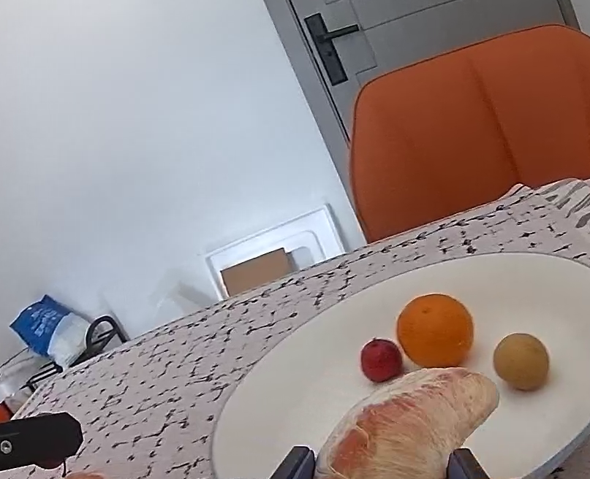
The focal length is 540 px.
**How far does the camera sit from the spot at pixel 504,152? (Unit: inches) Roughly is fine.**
Approx. 29 in

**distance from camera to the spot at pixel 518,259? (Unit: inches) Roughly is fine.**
Approx. 11 in

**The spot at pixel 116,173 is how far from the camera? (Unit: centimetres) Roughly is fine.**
Approx. 183 cm

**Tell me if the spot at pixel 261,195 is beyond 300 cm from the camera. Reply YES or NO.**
NO

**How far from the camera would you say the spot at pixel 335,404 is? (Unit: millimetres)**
Approx. 283 mm

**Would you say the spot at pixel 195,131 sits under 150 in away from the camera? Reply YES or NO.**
YES

